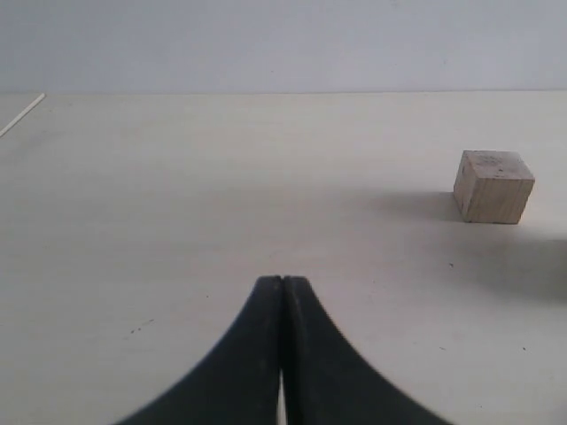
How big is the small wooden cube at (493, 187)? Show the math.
Real span ≈ 6.9 cm
Opposite edges: (455, 185), (532, 189)
Span in the image = √((532 - 455)² + (189 - 185)²) = 77 px
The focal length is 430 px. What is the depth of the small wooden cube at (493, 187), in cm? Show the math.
Distance = focal length × real span / span in the image = 430 × 6.9 / 77 = 38.5 cm
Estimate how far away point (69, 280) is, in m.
0.360
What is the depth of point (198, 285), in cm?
35.2
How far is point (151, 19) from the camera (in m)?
0.600
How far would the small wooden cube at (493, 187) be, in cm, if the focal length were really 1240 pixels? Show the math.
Distance = focal length × real span / span in the image = 1240 × 6.9 / 77 = 111.1 cm
